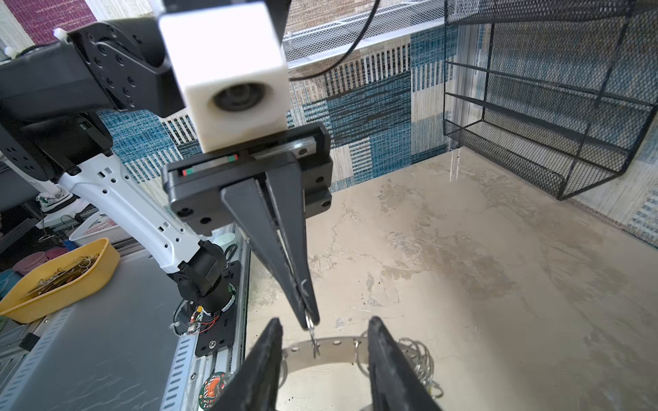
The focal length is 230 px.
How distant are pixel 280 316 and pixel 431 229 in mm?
367

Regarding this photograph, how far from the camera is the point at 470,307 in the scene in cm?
38.0

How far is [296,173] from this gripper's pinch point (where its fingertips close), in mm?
80

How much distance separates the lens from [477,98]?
2.138 feet

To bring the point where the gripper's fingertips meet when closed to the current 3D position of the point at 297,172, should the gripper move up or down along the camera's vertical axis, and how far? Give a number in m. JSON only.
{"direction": "up", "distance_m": 0.067}

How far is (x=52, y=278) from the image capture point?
63.5 cm

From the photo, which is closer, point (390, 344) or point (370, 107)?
point (390, 344)

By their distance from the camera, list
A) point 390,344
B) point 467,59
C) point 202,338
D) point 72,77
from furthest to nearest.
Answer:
point 467,59
point 202,338
point 72,77
point 390,344

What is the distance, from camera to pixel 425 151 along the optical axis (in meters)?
0.796

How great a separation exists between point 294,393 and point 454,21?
0.730 meters

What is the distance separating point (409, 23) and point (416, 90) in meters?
0.182

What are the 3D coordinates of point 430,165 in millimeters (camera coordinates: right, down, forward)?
(319, -107, 703)

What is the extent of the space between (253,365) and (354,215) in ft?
1.833

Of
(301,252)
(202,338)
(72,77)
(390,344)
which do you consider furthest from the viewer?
(202,338)

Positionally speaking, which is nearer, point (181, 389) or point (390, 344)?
point (390, 344)

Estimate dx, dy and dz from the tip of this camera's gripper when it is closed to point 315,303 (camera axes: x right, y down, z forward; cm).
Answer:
(-0.4, -0.1, 2.5)

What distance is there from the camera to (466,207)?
0.544 meters

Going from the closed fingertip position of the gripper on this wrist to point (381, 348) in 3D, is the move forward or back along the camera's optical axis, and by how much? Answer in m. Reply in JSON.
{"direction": "back", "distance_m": 0.018}

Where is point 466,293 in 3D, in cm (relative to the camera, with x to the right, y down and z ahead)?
(24.3, 14.6, 39.8)

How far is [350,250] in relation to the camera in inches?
20.89

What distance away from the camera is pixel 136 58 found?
0.169 metres

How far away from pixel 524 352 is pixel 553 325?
0.063 m

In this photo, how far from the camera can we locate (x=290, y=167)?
0.136 m

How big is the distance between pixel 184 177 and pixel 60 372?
663 mm

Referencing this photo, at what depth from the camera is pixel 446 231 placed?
1.659 feet

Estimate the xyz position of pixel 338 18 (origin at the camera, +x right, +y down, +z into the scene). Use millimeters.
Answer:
(29, -410, 548)

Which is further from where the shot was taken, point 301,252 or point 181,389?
point 181,389
